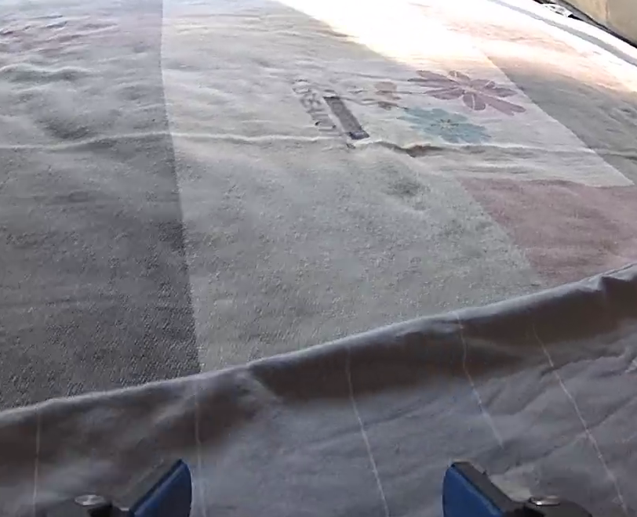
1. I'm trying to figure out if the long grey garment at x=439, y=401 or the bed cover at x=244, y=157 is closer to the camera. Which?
The long grey garment is in front.
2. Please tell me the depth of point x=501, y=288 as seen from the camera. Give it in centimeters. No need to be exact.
27cm, roughly.
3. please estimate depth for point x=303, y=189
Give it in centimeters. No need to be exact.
Depth: 31cm.
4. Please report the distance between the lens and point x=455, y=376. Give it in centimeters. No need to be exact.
Roughly 21cm.
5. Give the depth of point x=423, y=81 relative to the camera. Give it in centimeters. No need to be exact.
I'd say 51cm.
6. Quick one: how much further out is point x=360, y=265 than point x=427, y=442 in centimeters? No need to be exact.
About 8cm further away.
